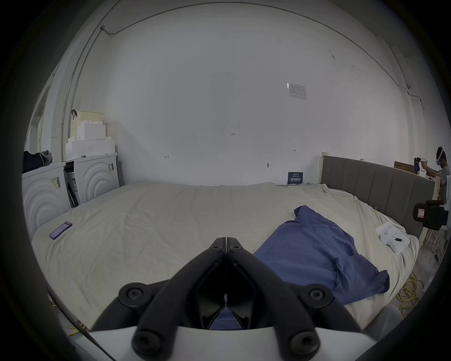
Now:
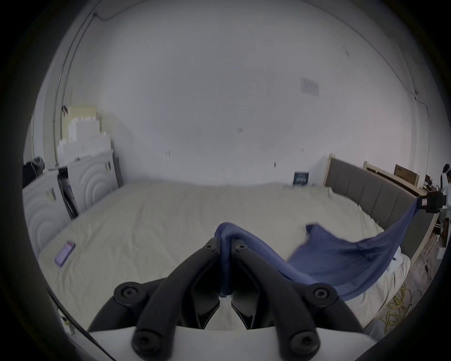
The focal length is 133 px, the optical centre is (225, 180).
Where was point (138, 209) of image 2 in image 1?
[135, 201]
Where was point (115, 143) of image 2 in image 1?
[119, 148]
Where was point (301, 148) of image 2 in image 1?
[292, 148]
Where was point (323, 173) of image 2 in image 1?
[317, 172]
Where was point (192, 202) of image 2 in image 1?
[186, 196]
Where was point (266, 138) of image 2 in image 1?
[257, 140]
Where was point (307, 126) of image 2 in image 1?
[297, 127]
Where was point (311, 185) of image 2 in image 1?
[306, 184]
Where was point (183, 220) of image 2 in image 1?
[175, 209]
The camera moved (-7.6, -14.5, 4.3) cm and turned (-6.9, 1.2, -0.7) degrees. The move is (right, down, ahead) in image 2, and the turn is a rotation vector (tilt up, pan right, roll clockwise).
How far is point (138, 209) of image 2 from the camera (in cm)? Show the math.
Same point in image 1: (135, 201)
Lens distortion: too large to triangulate
Depth: about 72.7 cm
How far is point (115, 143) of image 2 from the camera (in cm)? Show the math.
Same point in image 1: (119, 148)
Lens distortion: too large to triangulate
Depth: about 107.3 cm
